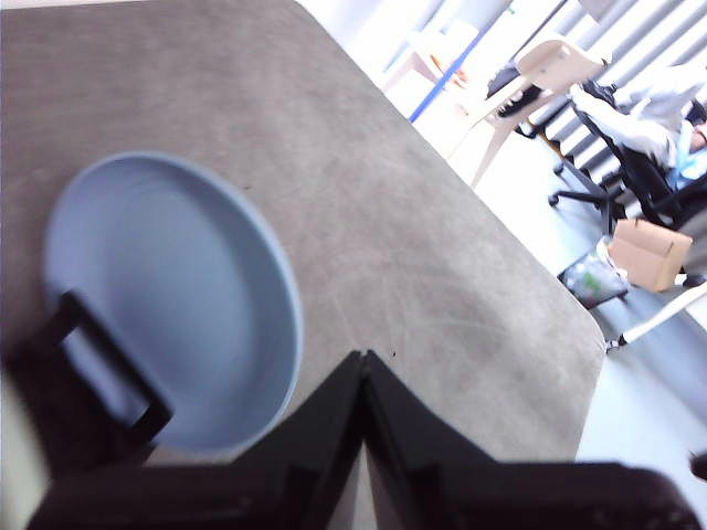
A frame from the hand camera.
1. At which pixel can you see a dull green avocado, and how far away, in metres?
I'd need a view that shows the dull green avocado, and this one doesn't.
2. I need to know which of the blue plate at pixel x=166, y=293 and the surface at x=457, y=239 is farther from the camera.
The surface at x=457, y=239.
